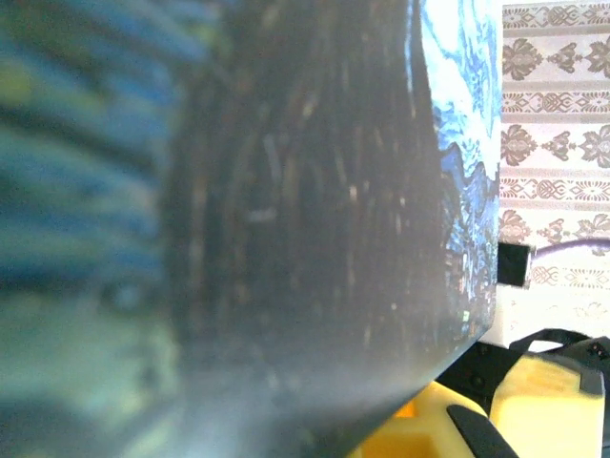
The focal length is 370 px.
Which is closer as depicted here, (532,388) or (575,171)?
(532,388)

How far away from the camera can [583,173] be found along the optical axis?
0.589 m

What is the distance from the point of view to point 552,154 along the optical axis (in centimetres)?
59.8

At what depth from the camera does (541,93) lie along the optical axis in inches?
23.65

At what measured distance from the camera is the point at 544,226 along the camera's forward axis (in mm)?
601

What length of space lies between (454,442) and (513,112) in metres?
0.678

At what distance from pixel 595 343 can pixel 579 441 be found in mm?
154

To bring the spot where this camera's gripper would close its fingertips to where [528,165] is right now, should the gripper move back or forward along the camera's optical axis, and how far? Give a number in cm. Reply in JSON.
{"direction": "forward", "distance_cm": 51.1}

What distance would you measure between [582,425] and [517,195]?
1.913 feet

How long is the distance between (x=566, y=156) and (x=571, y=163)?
0.043 ft

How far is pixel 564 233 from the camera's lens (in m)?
0.595

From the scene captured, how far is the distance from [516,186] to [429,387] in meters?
0.634

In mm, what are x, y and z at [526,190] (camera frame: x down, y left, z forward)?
(-64, -359, 606)

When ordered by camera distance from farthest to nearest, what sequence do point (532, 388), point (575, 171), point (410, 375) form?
point (575, 171) > point (532, 388) > point (410, 375)

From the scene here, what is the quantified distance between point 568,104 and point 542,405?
656 millimetres

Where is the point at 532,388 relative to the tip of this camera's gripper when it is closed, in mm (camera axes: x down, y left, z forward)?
(13, -65, 16)

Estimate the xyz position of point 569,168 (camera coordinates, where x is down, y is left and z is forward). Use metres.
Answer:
(-0.099, -0.422, 0.593)

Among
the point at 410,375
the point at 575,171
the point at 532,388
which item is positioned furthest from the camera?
the point at 575,171

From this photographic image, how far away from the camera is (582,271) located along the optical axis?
0.591 m

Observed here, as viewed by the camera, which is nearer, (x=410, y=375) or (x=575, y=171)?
(x=410, y=375)

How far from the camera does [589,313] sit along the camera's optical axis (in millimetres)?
589

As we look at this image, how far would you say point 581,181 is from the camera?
23.23 inches

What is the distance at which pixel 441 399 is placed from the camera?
6.5 centimetres

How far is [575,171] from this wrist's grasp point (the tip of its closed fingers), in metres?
0.669

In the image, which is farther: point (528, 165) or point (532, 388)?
point (528, 165)

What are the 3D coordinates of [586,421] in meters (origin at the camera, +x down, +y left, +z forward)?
(0.054, -0.078, 0.103)
